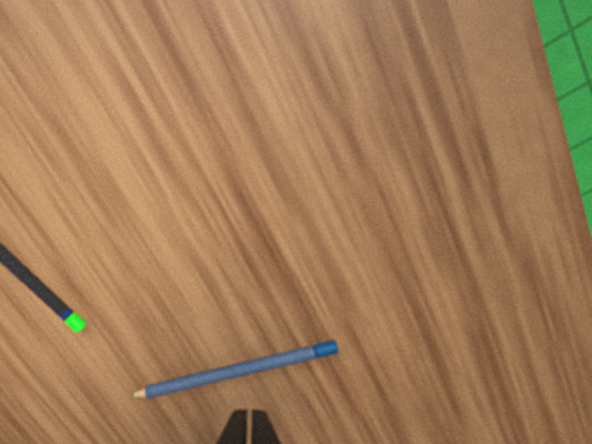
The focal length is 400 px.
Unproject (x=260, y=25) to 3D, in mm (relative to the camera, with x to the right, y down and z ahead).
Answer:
(-16, -83, 179)

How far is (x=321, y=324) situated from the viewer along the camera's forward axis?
0.22m

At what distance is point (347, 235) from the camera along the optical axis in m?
0.21

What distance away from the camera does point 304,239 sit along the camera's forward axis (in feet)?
0.68

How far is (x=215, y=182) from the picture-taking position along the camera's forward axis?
0.641 feet

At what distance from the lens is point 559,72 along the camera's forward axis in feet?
0.64

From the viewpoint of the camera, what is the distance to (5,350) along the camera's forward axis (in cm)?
21.4

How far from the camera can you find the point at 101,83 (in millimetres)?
180

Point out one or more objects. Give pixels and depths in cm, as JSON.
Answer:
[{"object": "pencil", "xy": [15, 265], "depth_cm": 19.4}, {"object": "pen", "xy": [240, 370], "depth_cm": 21.7}]

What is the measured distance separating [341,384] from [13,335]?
0.19m

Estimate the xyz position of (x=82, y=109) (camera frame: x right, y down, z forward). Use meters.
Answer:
(-0.100, -0.052, 0.182)

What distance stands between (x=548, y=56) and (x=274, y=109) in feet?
0.38

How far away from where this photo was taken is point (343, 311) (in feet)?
0.72

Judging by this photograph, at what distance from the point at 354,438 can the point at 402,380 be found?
0.05 metres
